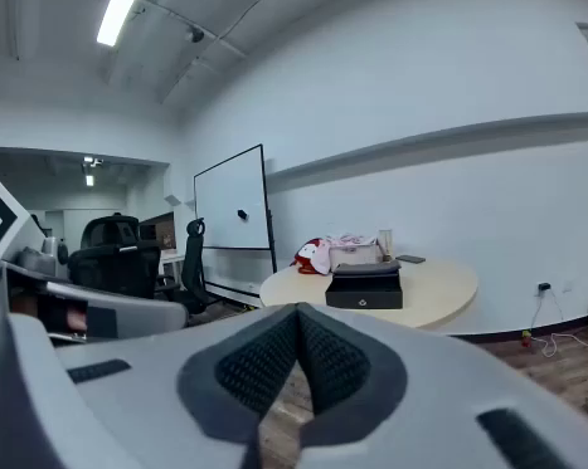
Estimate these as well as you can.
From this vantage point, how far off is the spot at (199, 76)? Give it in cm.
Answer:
191.9cm
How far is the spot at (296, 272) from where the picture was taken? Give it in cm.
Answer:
108.2cm
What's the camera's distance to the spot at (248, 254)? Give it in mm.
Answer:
2072mm
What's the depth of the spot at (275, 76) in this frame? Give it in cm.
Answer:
146.0cm
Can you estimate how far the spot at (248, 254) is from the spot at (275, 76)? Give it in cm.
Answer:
187.3cm
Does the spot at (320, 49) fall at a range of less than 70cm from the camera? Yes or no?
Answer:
no
